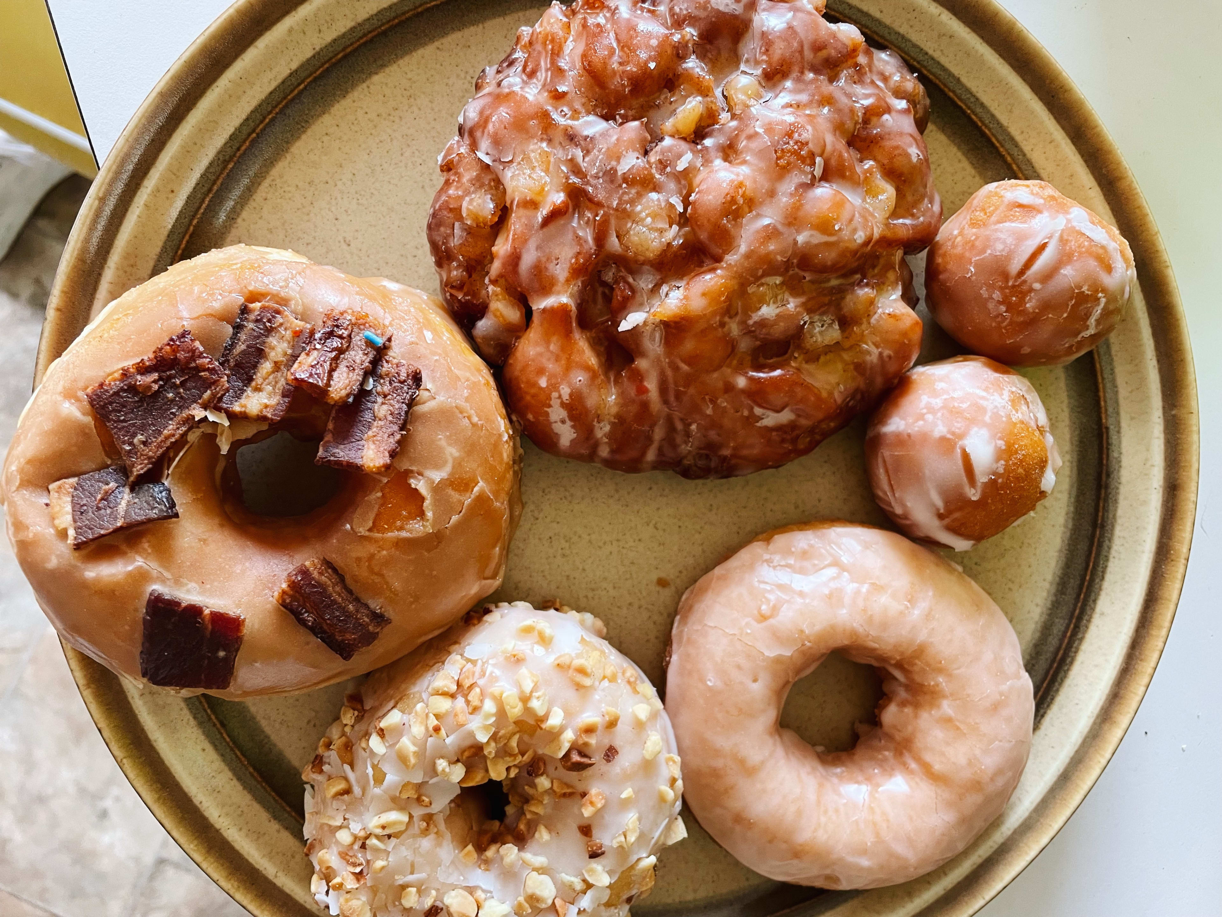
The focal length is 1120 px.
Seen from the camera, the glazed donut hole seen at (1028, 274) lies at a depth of 0.253m.
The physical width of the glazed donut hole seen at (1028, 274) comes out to 0.047m.
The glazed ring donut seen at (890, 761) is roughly 0.086m across.
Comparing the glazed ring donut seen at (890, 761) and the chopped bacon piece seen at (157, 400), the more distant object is the glazed ring donut.
